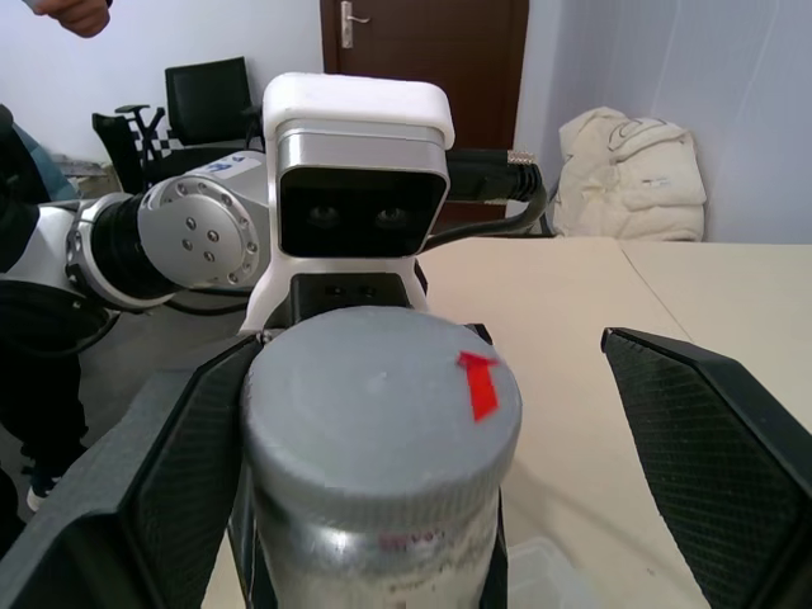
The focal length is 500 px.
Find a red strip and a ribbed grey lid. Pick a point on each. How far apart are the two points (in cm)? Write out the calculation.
Red strip: at (477, 367), depth ≈ 8.4 cm
Ribbed grey lid: at (364, 437), depth ≈ 7.2 cm
Offset in the image plane ≈ 2.0 cm
Depth offset = 8.4 − 7.2 = 1.2 cm
Total distance = √(offset in the image plane² + depth offset²) = √(2.0² + 1.2²) = 2.3 cm
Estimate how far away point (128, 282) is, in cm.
25.5
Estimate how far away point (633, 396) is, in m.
0.090
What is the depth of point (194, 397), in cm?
6.8
